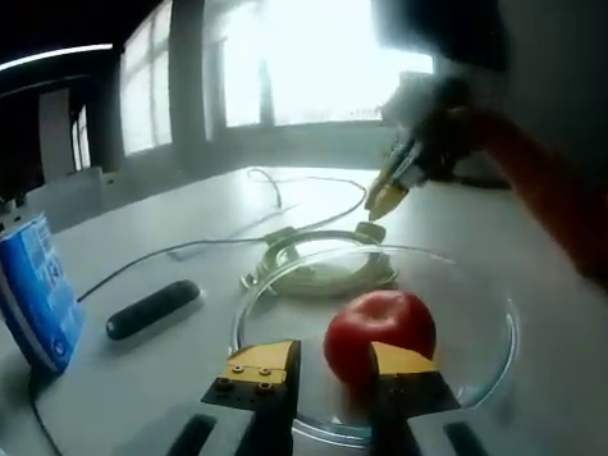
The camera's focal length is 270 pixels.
Which one's further back, pixel (472, 178) or pixel (332, 26)?
pixel (332, 26)
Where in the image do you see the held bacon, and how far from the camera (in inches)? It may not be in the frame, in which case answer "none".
none
Can you tell how far the red round tomato is from the camera (inches)? It may not be in the frame, in which case answer "none".
5.4
